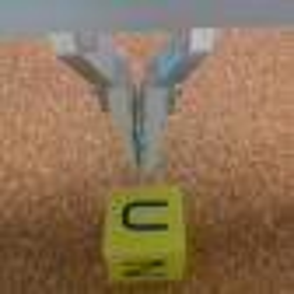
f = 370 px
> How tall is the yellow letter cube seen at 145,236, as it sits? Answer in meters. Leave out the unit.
0.043
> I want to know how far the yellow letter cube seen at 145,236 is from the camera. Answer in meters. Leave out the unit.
0.157
